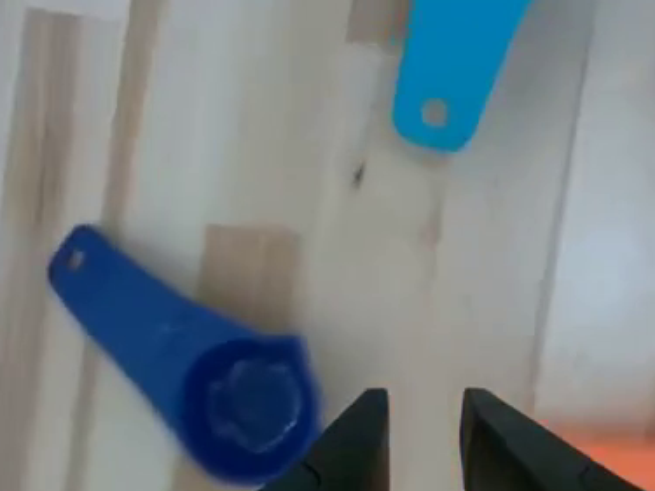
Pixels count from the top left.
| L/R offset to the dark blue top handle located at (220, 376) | 6.7 centimeters to the left |
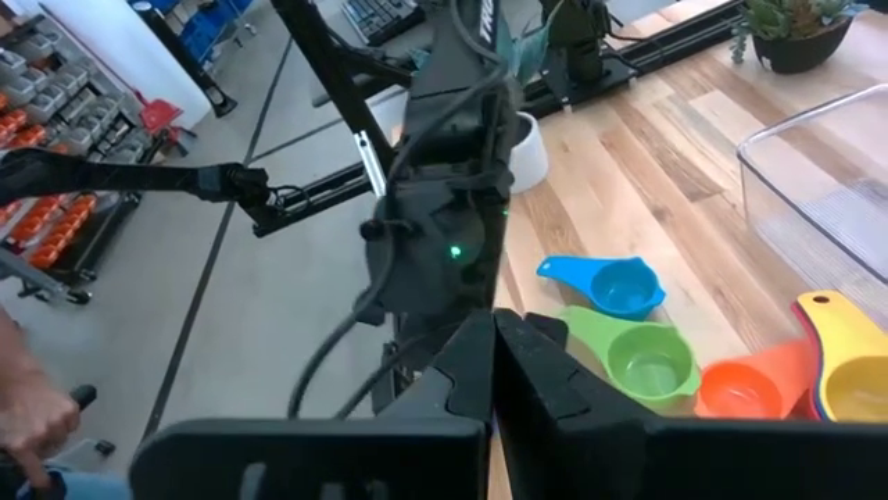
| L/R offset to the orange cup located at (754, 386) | 23.6 centimeters to the right |
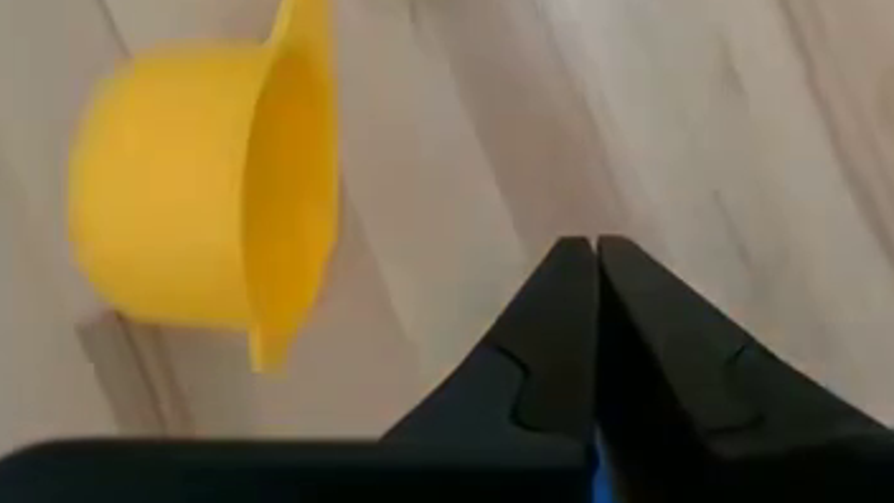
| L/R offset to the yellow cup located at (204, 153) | 7.1 centimeters to the left |
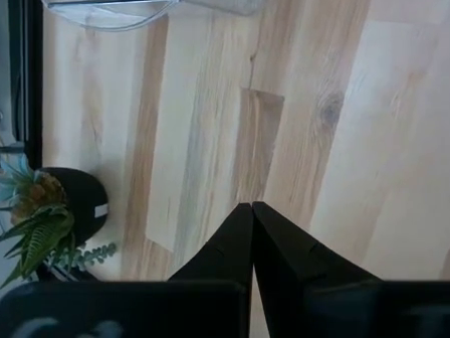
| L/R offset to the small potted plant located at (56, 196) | 18.1 centimeters to the left |
